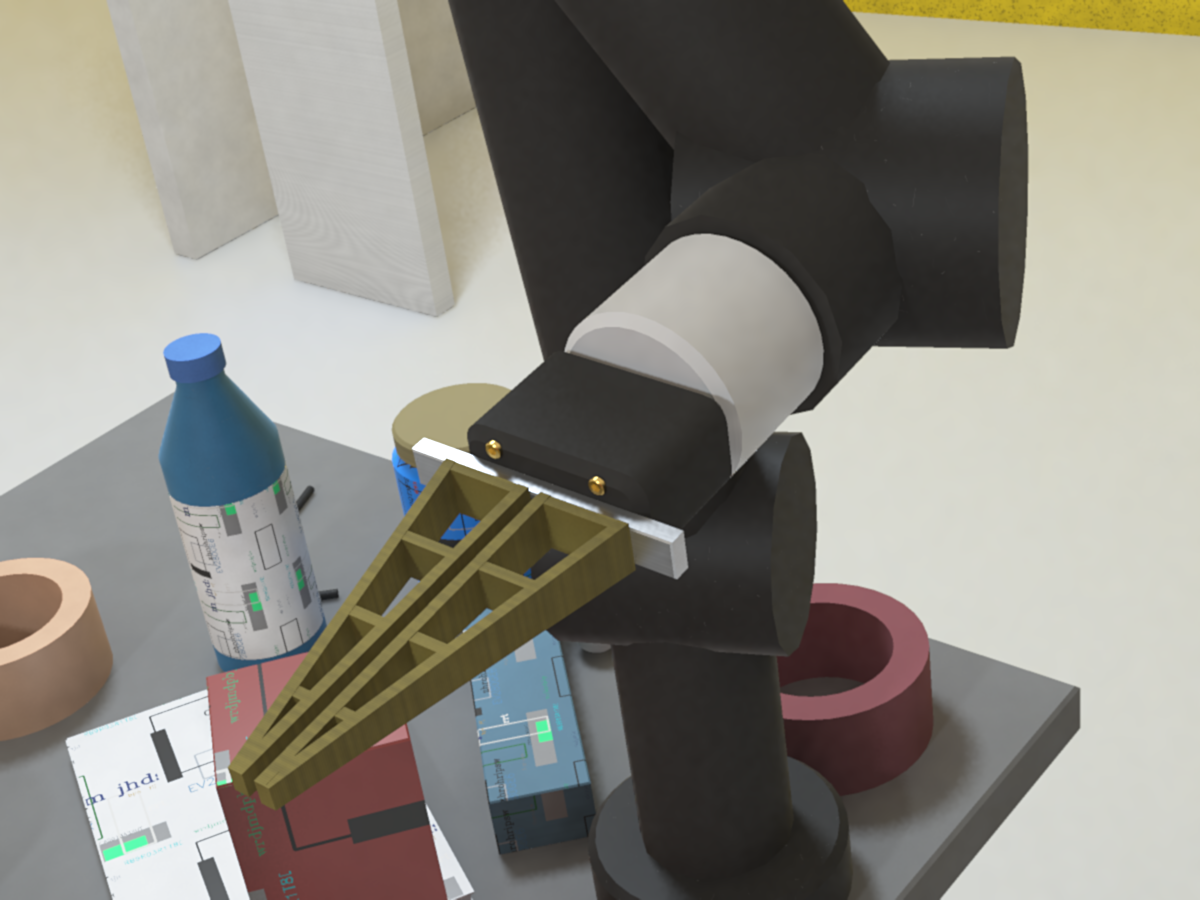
### What's the distance to the box @ (532, 748) from the camera position? Roughly is fine.
37 in

### is the point at (473, 133) more distant from the lens than the bottle @ (236, 513)
Return a boolean.
true

### what's the real distance the box @ (532, 748) to the point at (869, 582)
Roughly is fine.
51 in

### Find the depth of the point at (869, 582). Roughly is fine.
85 in

### The bottle @ (236, 513) and the point at (405, 498): distance? Roughly is fine.
4 in

### need distance the point at (196, 737) to the point at (971, 887)
Roughly is fine.
37 in

### Depth of the point at (853, 375) from the viewer? Roughly is fine.
102 in

